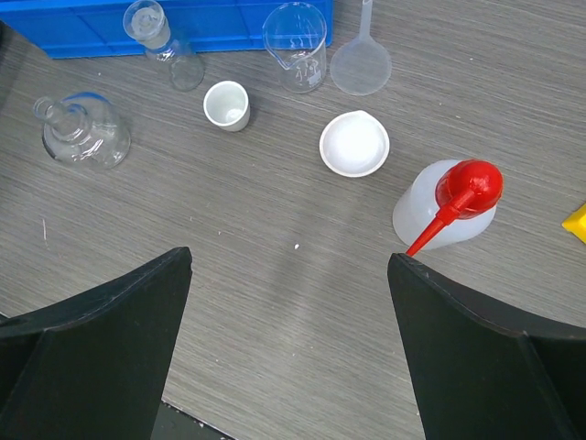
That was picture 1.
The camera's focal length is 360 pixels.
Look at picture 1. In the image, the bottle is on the right.
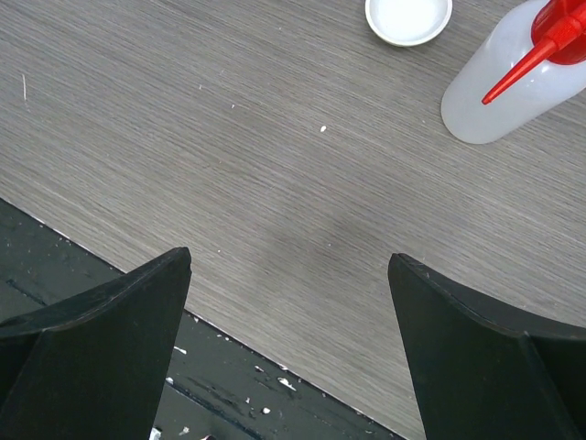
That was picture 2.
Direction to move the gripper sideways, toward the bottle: right.
